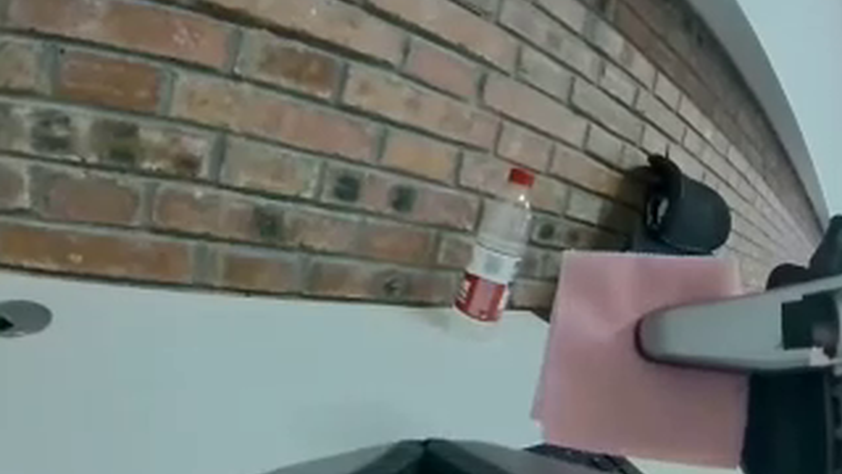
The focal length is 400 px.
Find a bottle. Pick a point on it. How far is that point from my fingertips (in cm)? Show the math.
Where the fingertips would meet: pixel (442, 438), depth ≈ 11.0 cm
Bottle: pixel (498, 246), depth ≈ 47.5 cm
Forward = object depth - fingertip depth = 47.5 - 11.0 = 36.5 cm
Right of the fingertips ≈ 9.3 cm
Down from the fingertips ≈ -6.5 cm
Distance = √(forward² + right² + down²) = √(36.5² + 9.3² + (-6.5)²) = 38.2 cm
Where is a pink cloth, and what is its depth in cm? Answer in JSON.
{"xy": [603, 401], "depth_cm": 17.3}
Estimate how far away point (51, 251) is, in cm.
33.4
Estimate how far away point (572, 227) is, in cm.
70.0
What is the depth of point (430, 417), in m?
0.332
